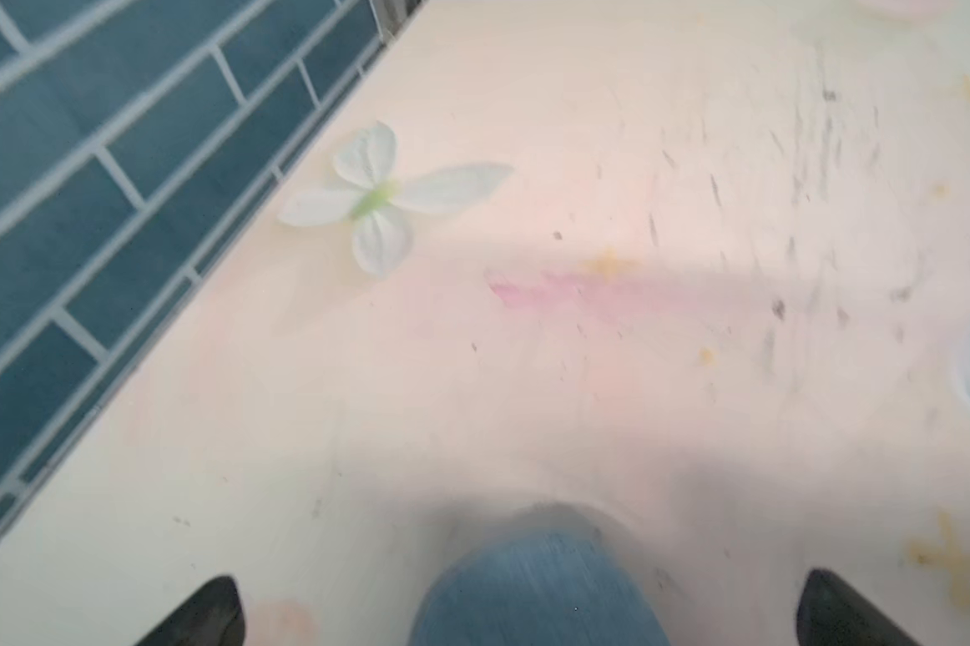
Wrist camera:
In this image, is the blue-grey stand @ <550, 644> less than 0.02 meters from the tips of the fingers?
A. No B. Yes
A.
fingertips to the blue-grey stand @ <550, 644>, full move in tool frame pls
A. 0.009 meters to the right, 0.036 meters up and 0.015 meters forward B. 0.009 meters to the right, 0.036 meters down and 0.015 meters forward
B.
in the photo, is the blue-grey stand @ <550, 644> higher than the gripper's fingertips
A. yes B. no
B.
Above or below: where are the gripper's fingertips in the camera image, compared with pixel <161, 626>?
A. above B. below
A.
